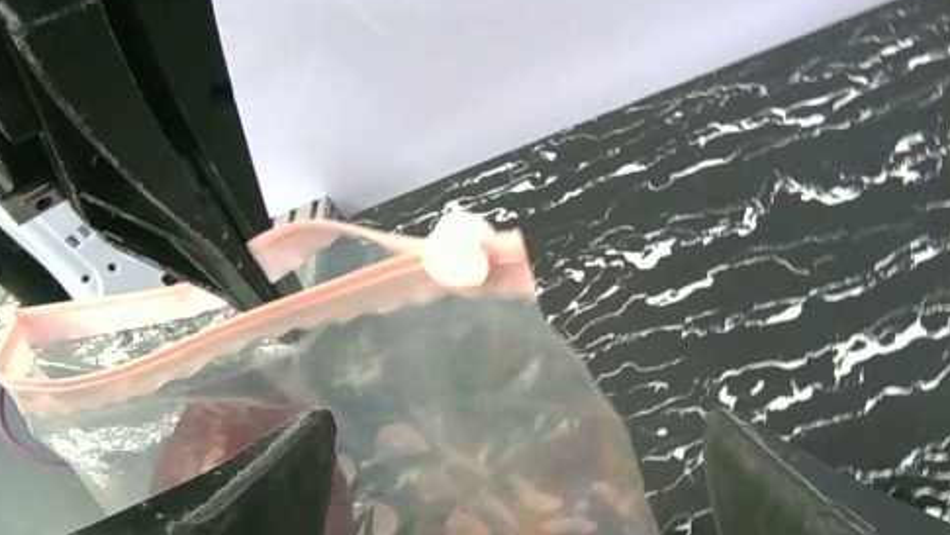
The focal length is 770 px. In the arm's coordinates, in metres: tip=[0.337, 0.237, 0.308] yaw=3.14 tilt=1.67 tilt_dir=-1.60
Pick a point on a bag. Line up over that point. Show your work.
Bag: at (433, 336)
Where the gripper would land: below the image
Gap right in the image ≈ -0.029 m
Gap up in the image ≈ 0.049 m
Image right, in the arm's axes = (cos(yaw), sin(yaw)) = (cos(3.14), sin(3.14)) = (-1.000, 0.002)
Image up, in the arm's axes = (-sin(yaw), cos(yaw)) = (-0.002, -1.000)
Move = gap right · image right + gap up · image up = -0.029 · (-1.000, 0.002) + 0.049 · (-0.002, -1.000) = (0.029, -0.049) m
New position = tip + move = (0.337, 0.237) + (0.029, -0.049) = (0.366, 0.188) m
Distance to move = √(0.029² + (-0.049)²) = 0.057 m
Already lined up (within 0.02 m)? 0.057 ≥ 0.02, so no
